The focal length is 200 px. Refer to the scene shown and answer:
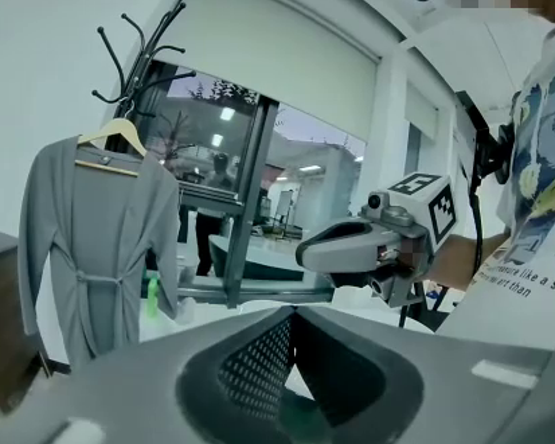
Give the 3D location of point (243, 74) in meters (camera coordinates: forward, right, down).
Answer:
(0.963, -0.199, -0.809)

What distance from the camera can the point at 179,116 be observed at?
1028 mm

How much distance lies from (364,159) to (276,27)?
3.512 ft

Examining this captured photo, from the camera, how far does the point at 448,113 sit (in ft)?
4.873

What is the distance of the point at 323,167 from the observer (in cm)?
150.4

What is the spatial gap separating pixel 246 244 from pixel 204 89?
948 millimetres

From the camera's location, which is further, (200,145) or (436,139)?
(436,139)

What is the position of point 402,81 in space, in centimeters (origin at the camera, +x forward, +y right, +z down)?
(120.0, 96.0, -109.5)

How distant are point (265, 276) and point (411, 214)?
5.005 ft

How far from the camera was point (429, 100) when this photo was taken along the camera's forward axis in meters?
1.508

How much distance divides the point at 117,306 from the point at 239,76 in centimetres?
117.5

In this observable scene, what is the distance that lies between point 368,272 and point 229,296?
115.0cm

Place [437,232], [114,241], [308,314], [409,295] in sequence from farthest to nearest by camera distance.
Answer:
[114,241] > [409,295] > [437,232] > [308,314]

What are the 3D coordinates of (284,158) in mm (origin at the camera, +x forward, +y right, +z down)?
(1366, 43, -445)

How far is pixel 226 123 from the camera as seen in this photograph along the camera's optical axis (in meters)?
1.115

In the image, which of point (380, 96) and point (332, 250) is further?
point (380, 96)

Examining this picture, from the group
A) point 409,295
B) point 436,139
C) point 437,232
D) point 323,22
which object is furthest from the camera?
point 436,139

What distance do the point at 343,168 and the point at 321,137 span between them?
1.079ft

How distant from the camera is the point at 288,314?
0.103m

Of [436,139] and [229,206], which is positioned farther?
[436,139]

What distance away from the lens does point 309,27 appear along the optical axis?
39.94 inches

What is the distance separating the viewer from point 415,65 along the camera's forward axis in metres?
1.198

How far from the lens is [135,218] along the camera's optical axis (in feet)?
1.788
